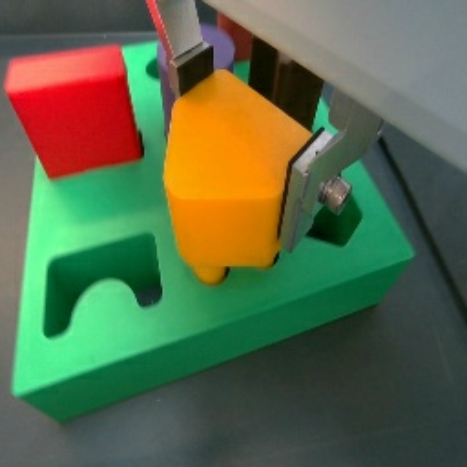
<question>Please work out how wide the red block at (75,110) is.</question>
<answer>6.1 cm.</answer>
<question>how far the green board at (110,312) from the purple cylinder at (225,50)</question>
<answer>13.5 cm.</answer>
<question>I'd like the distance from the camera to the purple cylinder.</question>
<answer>17.7 cm.</answer>
